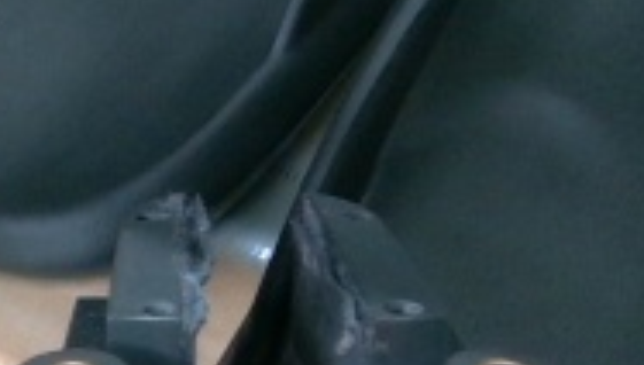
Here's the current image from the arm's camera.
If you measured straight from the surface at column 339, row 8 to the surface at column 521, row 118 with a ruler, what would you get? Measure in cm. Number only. 5.0
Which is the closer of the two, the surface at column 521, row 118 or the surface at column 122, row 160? surface at column 122, row 160
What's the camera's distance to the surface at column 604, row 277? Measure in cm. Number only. 15.1
